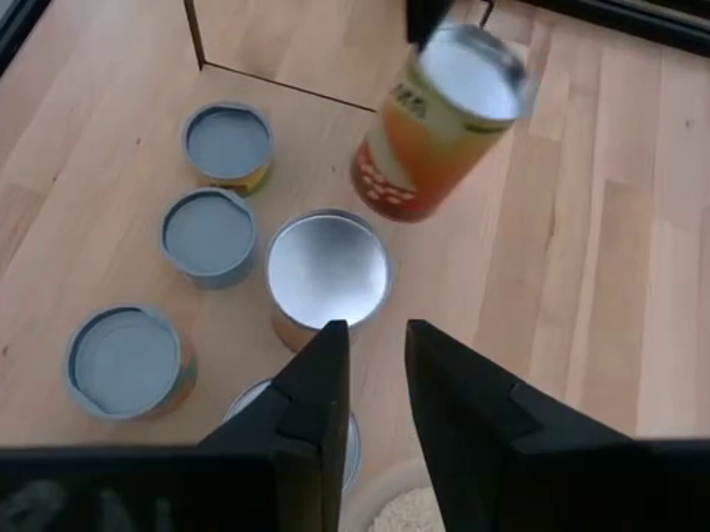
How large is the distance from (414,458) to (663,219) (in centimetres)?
32.4

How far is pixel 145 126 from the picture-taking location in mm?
423

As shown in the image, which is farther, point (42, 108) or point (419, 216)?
point (42, 108)

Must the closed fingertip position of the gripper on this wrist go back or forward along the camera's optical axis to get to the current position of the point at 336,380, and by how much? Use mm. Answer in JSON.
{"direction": "back", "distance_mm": 33}

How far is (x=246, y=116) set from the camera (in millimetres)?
354

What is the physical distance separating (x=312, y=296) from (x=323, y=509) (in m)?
0.179

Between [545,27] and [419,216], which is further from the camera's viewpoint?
[545,27]

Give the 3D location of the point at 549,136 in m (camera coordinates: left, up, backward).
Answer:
(-0.190, 0.127, -0.471)

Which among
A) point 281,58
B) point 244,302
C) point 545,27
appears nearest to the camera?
point 244,302

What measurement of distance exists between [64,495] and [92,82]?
0.495m

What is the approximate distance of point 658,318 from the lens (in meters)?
0.422

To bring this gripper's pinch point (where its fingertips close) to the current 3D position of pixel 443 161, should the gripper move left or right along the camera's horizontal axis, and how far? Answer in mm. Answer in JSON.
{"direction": "right", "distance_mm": 39}

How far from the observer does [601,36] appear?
1.716ft

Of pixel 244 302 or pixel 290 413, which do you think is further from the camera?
pixel 244 302

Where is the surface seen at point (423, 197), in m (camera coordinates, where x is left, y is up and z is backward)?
(-0.040, 0.040, -0.282)

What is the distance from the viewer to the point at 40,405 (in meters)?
0.340

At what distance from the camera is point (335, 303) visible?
0.248m

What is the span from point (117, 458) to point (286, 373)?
4.5 centimetres

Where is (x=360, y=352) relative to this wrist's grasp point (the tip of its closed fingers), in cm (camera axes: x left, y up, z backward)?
(0.4, -5.1, -27.2)

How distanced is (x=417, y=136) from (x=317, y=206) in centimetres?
13.8

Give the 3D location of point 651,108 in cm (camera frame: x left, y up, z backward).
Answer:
(-30.6, 16.3, -49.8)

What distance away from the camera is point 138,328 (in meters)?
0.274

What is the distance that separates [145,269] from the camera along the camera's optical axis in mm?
359

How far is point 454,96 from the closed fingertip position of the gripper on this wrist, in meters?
0.156

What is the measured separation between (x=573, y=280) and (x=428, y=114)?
25.9 cm

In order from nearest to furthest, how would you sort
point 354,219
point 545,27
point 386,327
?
point 354,219
point 386,327
point 545,27

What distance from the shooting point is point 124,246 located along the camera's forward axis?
384 millimetres
